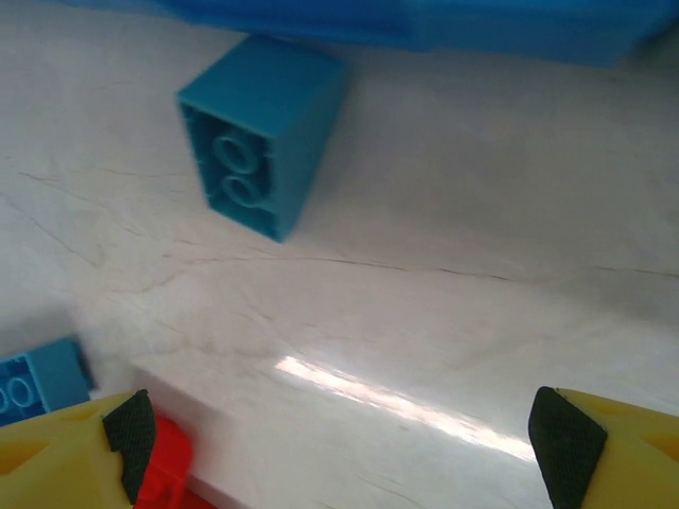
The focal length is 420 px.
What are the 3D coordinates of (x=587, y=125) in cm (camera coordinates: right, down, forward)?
(7.1, -3.7, 11.6)

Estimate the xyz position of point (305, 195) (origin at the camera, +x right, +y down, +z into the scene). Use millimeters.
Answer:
(-10, -21, 142)

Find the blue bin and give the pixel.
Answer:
(424,27)

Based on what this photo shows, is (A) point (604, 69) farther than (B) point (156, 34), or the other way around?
(B) point (156, 34)

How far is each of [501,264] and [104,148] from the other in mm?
157

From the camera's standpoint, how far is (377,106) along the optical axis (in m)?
0.132

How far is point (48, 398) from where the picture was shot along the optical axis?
0.171 metres

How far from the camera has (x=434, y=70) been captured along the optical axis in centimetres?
12.5

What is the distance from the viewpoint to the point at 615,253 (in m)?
0.119

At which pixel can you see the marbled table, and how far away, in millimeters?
(456,265), 133 millimeters

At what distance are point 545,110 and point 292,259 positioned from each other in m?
0.092

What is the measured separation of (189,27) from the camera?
147 mm

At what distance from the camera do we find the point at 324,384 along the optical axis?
0.154 m

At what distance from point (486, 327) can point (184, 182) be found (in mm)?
120

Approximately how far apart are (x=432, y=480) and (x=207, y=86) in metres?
0.148

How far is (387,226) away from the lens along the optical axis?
13.8 cm

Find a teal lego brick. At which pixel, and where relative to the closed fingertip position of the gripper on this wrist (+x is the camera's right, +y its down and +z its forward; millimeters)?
(260, 148), offset (-23, -65, 25)

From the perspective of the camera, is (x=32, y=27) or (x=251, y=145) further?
(x=32, y=27)

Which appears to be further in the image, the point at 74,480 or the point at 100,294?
the point at 100,294

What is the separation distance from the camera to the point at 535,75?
117 millimetres
